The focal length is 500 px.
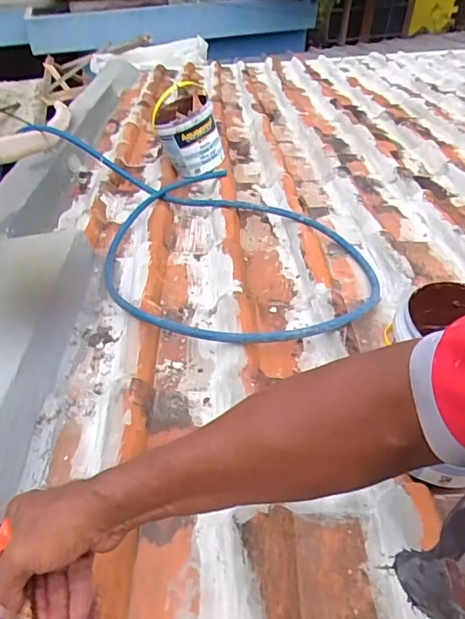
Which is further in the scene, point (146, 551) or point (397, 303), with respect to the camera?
point (397, 303)

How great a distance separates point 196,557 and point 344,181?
120.4 cm

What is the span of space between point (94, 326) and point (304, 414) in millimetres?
679

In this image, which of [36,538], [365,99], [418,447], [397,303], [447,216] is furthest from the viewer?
[365,99]

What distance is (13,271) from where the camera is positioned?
96.6 centimetres

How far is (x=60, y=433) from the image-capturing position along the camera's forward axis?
0.743 meters

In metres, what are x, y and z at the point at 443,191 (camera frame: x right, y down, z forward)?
(0.627, -0.351, 1.471)

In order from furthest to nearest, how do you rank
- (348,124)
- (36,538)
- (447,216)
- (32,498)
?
(348,124) → (447,216) → (32,498) → (36,538)

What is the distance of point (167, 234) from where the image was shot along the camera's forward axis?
1.266 meters

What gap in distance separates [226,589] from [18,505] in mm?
254

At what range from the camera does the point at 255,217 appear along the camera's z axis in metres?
1.353

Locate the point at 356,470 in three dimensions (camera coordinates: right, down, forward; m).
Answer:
(0.089, 0.116, 0.356)

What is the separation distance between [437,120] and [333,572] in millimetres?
1941

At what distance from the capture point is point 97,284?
1076 millimetres

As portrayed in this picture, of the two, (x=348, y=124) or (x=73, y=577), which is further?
(x=348, y=124)

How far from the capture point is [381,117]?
2117 millimetres

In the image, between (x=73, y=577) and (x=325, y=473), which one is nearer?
(x=325, y=473)

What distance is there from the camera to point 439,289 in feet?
2.136

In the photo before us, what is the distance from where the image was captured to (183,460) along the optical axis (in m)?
0.383

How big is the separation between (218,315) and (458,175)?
101.0 centimetres

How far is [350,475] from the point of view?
0.359m

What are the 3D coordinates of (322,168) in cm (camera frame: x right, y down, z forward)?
(29.7, -46.7, 163.5)

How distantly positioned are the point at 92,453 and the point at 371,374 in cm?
49.0
